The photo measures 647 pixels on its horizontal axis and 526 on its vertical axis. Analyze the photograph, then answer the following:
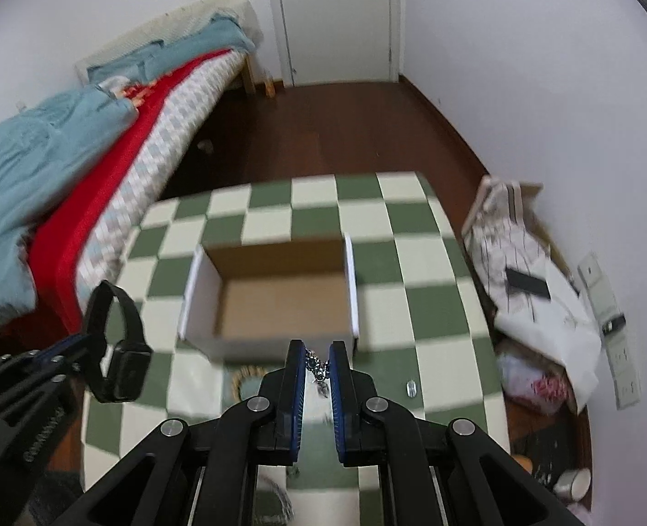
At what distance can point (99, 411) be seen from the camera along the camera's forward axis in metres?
0.253

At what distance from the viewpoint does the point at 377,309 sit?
0.330 m

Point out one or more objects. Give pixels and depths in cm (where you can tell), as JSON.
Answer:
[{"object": "watch", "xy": [124, 364], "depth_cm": 12.1}, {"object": "chain", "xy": [319, 369]}]

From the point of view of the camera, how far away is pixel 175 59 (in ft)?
3.993

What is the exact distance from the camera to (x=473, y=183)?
3.736 ft

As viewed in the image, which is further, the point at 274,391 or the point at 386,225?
the point at 386,225

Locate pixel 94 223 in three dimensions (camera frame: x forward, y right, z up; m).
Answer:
(0.429, -0.462, 0.087)

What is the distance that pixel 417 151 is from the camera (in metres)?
1.279

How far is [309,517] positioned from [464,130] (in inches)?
60.67

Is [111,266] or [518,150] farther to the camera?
[518,150]

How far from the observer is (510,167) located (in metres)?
0.878

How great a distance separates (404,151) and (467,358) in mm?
1213

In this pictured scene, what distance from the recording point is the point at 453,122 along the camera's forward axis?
1284mm

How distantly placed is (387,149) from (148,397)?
135.8cm

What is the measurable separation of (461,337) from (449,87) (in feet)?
4.851

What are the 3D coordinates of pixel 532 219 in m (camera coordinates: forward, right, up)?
(0.717, 0.671, 0.148)

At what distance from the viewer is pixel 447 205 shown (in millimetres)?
1051

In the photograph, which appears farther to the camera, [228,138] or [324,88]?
[324,88]
